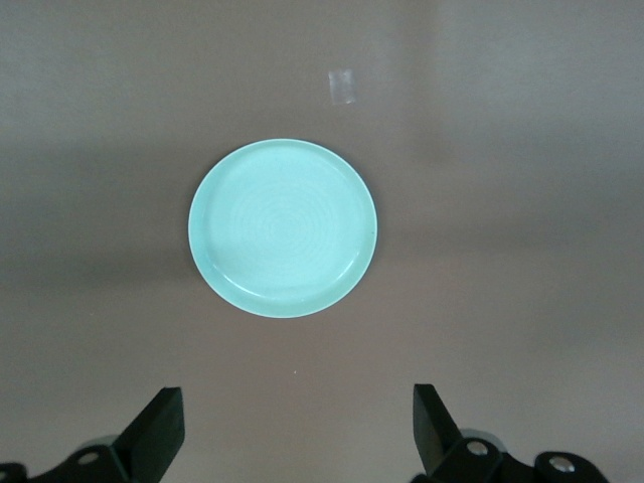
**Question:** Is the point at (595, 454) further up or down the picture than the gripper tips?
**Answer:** down

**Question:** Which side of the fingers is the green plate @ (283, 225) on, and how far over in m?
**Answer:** left by 0.033

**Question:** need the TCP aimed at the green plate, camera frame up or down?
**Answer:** up

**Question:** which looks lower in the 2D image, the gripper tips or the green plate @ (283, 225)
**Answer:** the gripper tips

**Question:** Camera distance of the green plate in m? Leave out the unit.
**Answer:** 0.398

